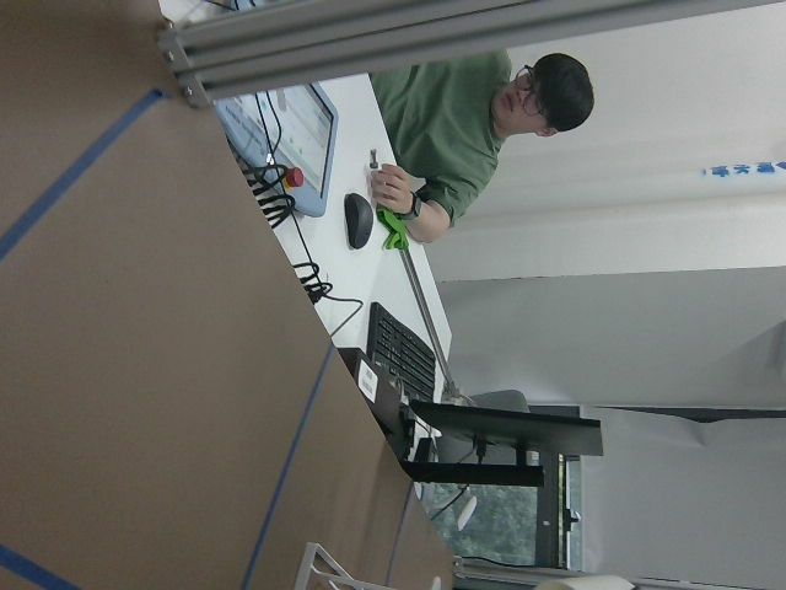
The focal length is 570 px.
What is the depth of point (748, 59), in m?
2.204
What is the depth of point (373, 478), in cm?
91.7
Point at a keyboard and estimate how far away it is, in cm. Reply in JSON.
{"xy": [397, 349], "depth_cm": 128.7}
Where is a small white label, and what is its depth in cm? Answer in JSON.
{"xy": [366, 377], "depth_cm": 99.3}
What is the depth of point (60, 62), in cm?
40.7
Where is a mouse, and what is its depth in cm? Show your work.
Location: (359, 212)
Edges: (357, 193), (363, 246)
Apparent span = sqrt((363 - 357)^2 + (246 - 193)^2) = 53 px
Real span: about 10.2 cm
Distance from the camera = focal length * real span / apparent span = 570 * 10.2 / 53 = 109.7 cm
